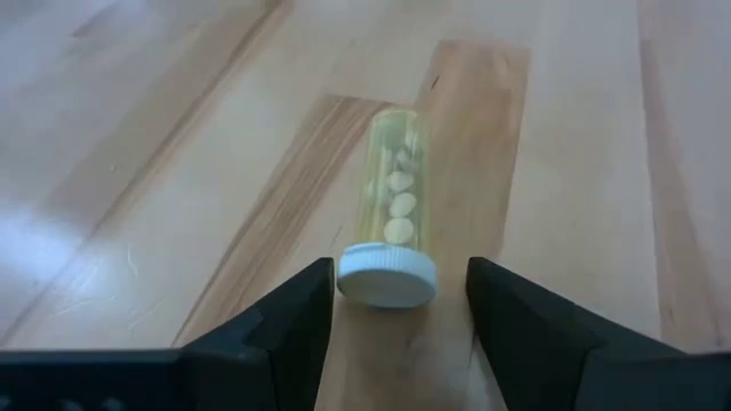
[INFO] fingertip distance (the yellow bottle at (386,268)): 0.021 m
